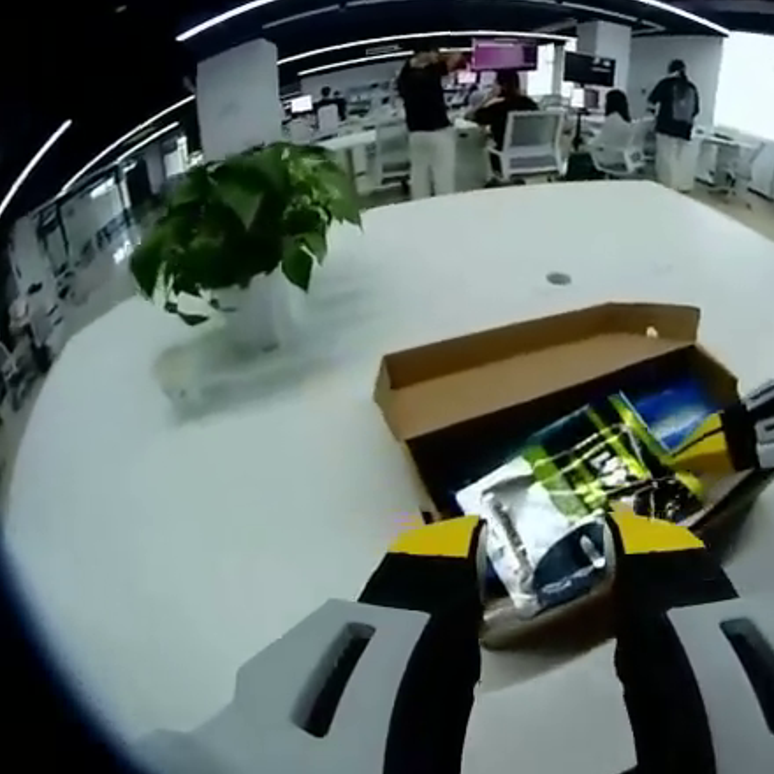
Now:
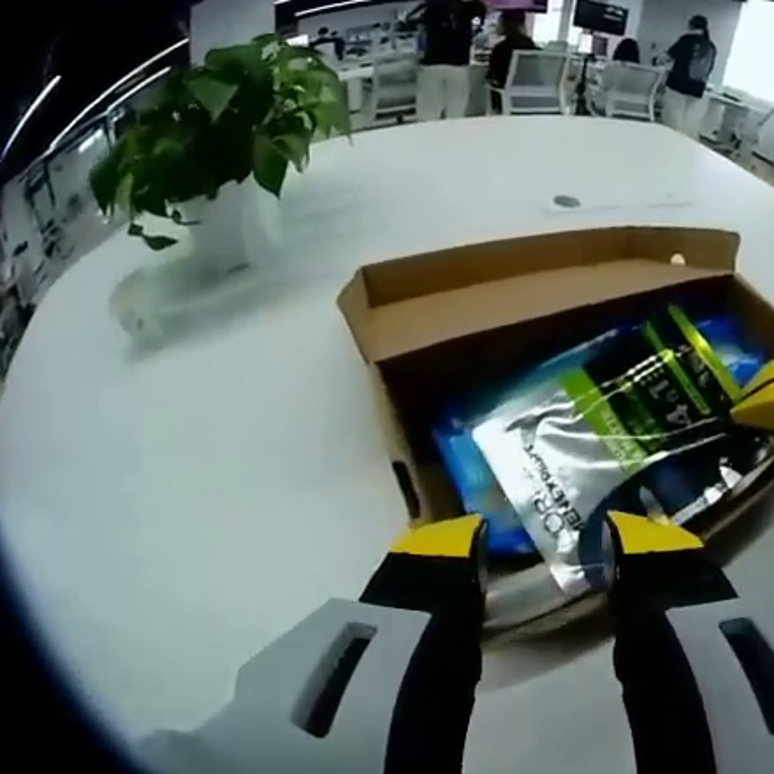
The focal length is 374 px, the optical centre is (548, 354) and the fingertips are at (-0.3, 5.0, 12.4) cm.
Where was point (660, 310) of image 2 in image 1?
[636, 381]
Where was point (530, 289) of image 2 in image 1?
[526, 369]
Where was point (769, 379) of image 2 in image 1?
[702, 435]
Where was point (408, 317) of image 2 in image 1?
[426, 398]
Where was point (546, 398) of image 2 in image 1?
[536, 460]
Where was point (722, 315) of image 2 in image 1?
[687, 381]
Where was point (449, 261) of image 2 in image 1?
[457, 348]
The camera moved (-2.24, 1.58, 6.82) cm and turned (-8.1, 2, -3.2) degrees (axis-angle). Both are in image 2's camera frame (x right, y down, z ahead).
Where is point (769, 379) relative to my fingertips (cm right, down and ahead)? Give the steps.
Match in image 1: (702, 435)
Lens distortion: too large to triangulate
Depth by eye ≈ 20.0 cm
Right of the camera ≈ 13.6 cm
Down from the camera ≈ 1.5 cm
From the fingertips = (right, down, depth) - fingertips = (13.6, 1.5, 20.0) - (-0.3, 5.0, 12.4) = (13.9, -3.5, 7.6) cm
Would closing now pinch that exact spot? no
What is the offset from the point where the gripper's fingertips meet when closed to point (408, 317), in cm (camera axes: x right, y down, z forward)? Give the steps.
Match in image 1: (426, 398)
Lens distortion: too large to triangulate
Depth by eye ≈ 26.7 cm
Right of the camera ≈ -10.5 cm
Down from the camera ≈ -2.7 cm
From the fingertips = (right, down, depth) - fingertips = (-10.5, -2.7, 26.7) - (-0.3, 5.0, 12.4) = (-10.2, -7.7, 14.3) cm
Would closing now pinch that exact spot? no
